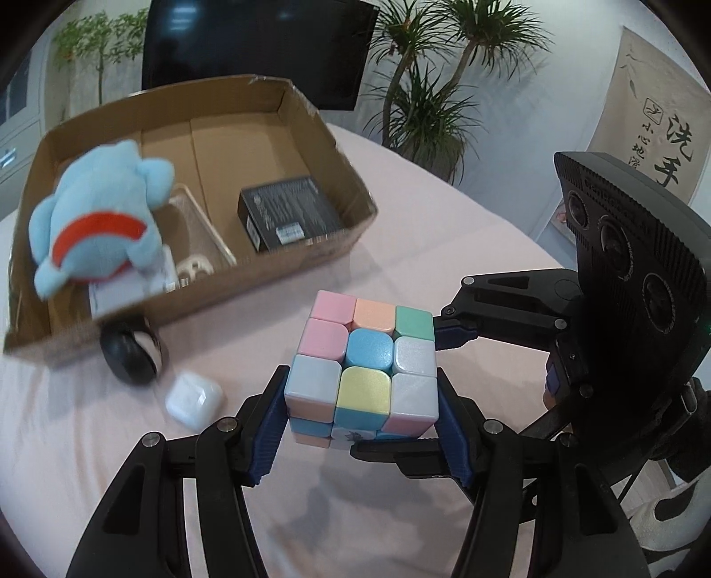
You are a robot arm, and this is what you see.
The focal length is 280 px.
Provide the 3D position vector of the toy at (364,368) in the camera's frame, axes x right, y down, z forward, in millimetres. (3, 26, 104)
